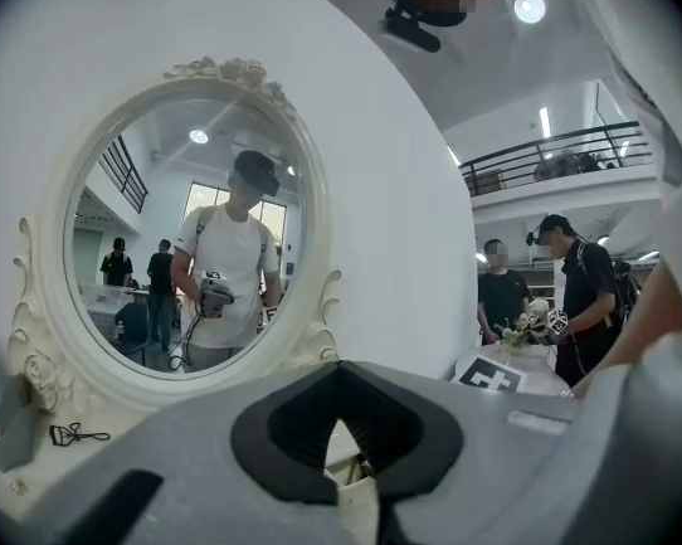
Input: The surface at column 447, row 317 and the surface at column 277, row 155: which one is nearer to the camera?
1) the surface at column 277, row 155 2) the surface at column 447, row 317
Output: 1
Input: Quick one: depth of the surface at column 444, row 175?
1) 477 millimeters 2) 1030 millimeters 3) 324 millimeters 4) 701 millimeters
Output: 2
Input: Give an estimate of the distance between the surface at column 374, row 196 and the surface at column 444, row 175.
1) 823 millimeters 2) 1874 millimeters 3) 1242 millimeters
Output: 1
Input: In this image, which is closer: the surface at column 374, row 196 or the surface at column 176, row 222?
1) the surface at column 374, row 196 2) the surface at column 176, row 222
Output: 2
